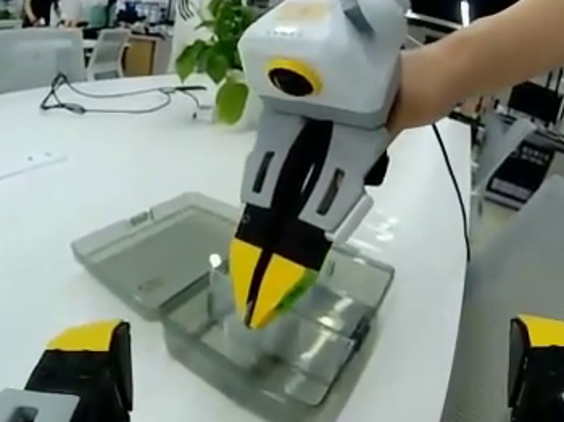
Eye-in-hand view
### What's the length of the vector from point (94, 53) to point (205, 297), in mm?
2757

### Depth reading at point (405, 401), in mm?
207

### Which has the lower depth value, point (469, 84) or point (551, 121)?
point (469, 84)

### If I'm looking through this camera, how far away is point (205, 297), in mm?
245

### what is distance of point (52, 21) to the camera
Answer in mm.
2723

### Point (94, 53) is how far from the camera, in mm?
2202

### Say whether point (210, 118) is located less than 1000 millimetres from the camera that shot this.
yes

### Say how far point (405, 401) is from point (469, 84). Answer in mm.
233

